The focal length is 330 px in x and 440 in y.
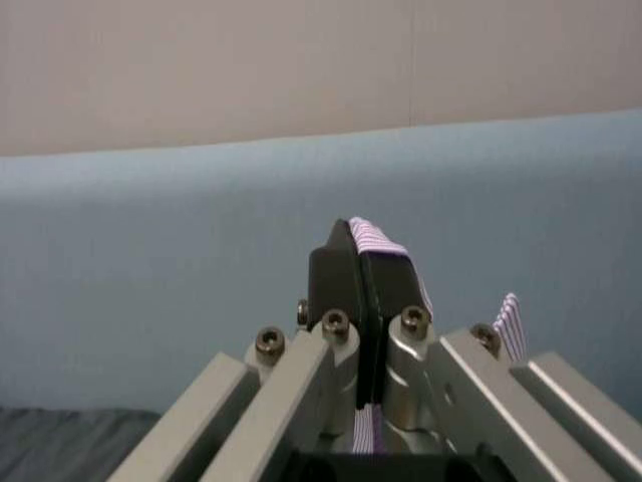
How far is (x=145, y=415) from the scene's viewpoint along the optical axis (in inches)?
23.50

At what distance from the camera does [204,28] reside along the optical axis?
49.1 cm

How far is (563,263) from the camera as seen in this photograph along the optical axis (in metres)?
0.46

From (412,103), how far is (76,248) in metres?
0.59

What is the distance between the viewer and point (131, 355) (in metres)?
0.58

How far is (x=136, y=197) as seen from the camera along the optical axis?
0.51m

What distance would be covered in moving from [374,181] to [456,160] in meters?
0.11

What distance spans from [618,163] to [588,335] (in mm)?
192

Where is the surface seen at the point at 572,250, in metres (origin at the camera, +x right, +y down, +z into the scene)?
(0.356, 0.009, 0.452)

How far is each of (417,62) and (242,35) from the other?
27.2 cm

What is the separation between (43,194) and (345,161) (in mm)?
495

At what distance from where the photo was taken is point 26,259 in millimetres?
559

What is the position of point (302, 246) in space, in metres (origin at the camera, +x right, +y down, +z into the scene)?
(-0.024, 0.005, 0.494)

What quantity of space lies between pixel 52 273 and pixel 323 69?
1.750 ft

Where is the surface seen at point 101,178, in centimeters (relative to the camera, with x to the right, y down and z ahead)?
(-34.6, -7.6, 51.4)

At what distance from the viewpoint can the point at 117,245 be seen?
1.747 feet

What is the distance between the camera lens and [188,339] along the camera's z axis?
22.14 inches

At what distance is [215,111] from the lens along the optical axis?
540mm
